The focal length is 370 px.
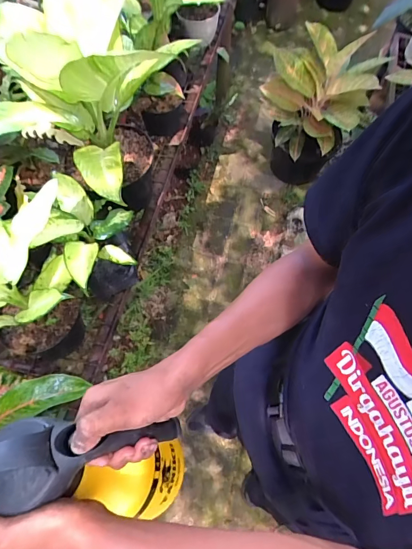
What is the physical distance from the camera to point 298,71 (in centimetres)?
158.5

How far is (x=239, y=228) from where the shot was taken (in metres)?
1.78

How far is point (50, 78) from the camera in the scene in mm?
698

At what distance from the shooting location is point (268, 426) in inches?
17.61

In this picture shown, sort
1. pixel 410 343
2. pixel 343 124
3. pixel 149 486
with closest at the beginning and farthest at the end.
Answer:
pixel 410 343 → pixel 149 486 → pixel 343 124

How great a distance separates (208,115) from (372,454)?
1.94 metres

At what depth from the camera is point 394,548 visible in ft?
0.90

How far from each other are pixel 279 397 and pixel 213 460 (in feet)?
3.28

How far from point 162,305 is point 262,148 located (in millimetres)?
1125

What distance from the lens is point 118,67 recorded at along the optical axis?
60.8 cm

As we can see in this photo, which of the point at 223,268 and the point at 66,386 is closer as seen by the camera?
the point at 66,386

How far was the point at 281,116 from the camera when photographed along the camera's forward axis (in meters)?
1.64

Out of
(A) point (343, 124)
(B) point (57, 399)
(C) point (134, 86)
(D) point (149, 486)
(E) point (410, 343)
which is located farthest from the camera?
(A) point (343, 124)

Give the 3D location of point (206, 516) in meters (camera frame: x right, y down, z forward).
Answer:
(0.001, 0.786, 1.192)

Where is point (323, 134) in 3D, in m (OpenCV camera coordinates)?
(0.477, -0.570, 1.489)

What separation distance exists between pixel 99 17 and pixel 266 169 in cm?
131.0

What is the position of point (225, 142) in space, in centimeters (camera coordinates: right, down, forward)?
(11.2, -74.6, 206.7)

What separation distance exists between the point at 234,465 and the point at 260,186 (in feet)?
4.29

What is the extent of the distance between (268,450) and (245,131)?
198.5 centimetres

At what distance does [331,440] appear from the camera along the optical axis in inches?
12.94

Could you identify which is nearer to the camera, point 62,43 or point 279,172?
point 62,43

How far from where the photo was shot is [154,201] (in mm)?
1064

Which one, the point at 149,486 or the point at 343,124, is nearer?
the point at 149,486
